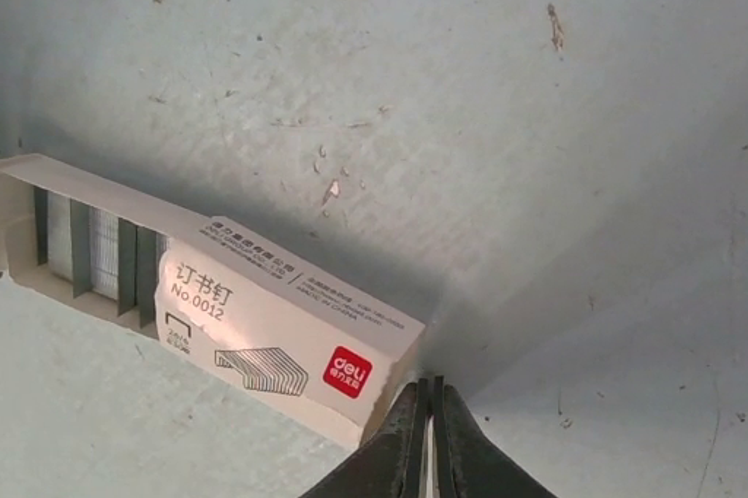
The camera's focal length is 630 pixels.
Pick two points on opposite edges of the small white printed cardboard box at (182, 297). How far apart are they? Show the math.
Real size ≈ 3.1 cm
Edge pixels: (162, 344), (217, 218)
Size in the image = sqrt((217 - 162)^2 + (344 - 218)^2) = 137 px
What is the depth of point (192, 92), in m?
0.13
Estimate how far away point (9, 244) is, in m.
0.14
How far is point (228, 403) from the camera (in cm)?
16.9
